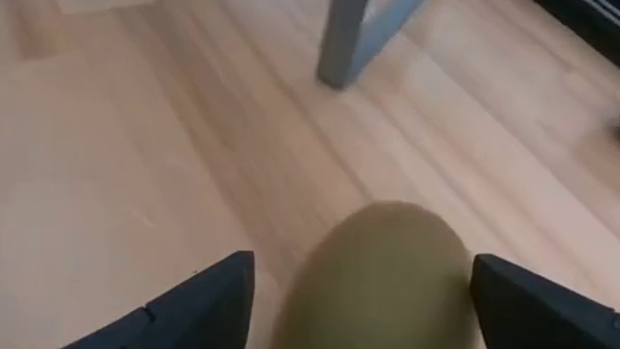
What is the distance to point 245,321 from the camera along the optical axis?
0.097m

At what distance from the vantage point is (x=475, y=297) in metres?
0.104

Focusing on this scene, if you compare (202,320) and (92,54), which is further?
(92,54)

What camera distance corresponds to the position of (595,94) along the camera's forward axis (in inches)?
10.34

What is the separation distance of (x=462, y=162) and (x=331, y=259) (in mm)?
113

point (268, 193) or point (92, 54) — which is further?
point (92, 54)

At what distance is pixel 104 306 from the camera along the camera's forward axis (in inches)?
5.29

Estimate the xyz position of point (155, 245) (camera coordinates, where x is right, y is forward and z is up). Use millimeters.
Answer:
(-50, 150, -23)

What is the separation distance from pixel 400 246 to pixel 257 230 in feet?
0.208

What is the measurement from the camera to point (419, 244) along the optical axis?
4.46 inches

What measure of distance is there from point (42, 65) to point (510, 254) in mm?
201

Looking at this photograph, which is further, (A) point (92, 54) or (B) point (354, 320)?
(A) point (92, 54)

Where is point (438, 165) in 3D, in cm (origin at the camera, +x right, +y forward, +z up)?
(5.7, 19.9, 0.4)

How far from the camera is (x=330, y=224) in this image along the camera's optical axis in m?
0.168

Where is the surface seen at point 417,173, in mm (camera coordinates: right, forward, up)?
(46, 194, 0)

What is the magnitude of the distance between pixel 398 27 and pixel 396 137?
0.087 metres

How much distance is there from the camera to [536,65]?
26.9 centimetres

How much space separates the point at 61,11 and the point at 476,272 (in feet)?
0.679

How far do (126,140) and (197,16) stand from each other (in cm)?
8.7

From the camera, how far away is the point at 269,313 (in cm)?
14.3

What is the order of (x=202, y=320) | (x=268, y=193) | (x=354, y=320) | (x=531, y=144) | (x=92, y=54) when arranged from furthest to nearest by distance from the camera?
(x=531, y=144) → (x=92, y=54) → (x=268, y=193) → (x=354, y=320) → (x=202, y=320)

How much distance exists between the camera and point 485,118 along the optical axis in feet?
0.743

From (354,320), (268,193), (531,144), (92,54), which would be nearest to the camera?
(354,320)
